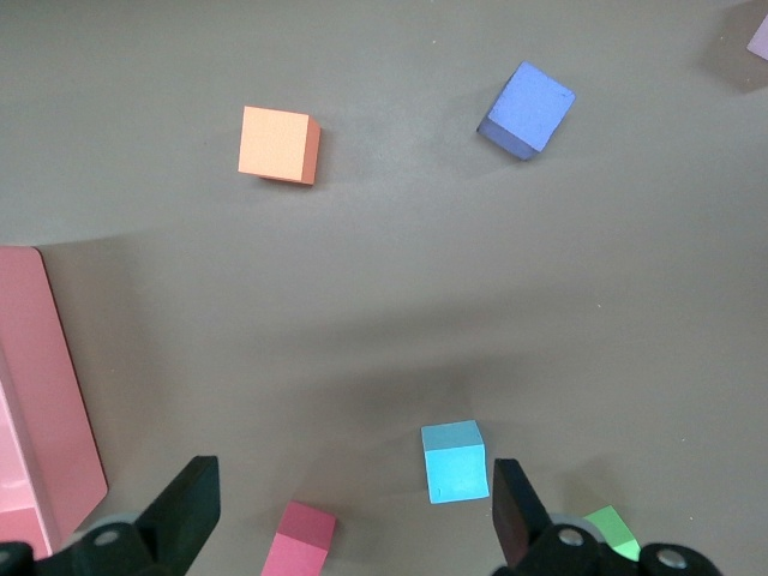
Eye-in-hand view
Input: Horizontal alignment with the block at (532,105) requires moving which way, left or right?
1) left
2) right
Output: 2
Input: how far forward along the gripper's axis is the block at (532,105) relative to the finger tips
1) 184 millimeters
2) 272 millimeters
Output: 2
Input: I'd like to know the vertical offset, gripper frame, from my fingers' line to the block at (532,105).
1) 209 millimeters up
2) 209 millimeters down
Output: 1
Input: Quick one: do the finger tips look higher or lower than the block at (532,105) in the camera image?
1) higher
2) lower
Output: 2
